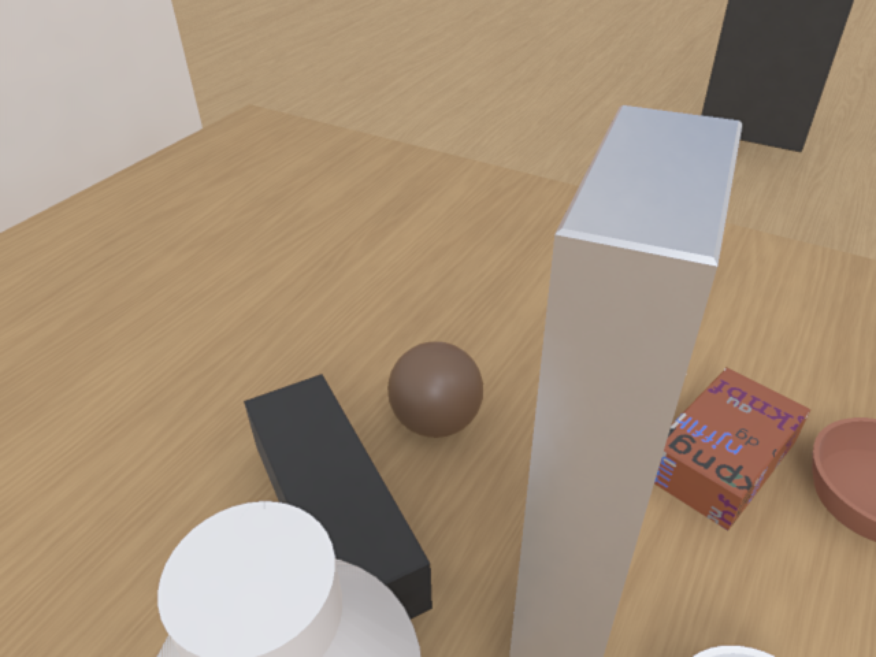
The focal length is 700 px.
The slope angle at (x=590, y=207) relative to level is 0 deg.
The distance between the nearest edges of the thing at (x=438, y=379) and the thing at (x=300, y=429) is 2.2 cm.
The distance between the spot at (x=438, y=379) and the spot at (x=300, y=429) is 6.0 cm.
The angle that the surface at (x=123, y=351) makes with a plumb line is 90 deg.
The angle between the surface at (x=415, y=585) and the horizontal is 90 deg.
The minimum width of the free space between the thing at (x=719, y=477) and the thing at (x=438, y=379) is 7.3 cm.
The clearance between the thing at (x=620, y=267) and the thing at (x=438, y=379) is 7.3 cm.
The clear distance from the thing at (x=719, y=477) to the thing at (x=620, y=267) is 6.2 cm.
